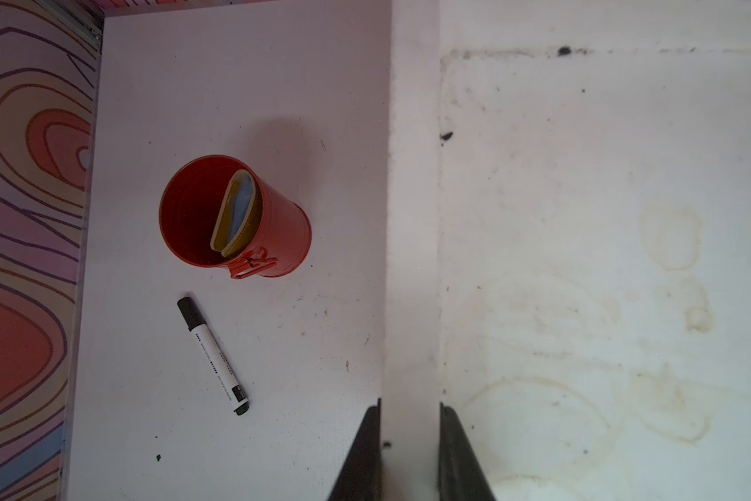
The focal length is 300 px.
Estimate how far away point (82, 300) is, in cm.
37.9
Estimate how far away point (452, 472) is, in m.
0.069
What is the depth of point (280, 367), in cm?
34.8
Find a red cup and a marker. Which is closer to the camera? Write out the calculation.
Red cup: pixel (273, 253), depth ~ 29.3 cm
Marker: pixel (187, 307), depth ~ 35.7 cm
Comparison: 29.3 < 35.7
Closer to the camera: red cup
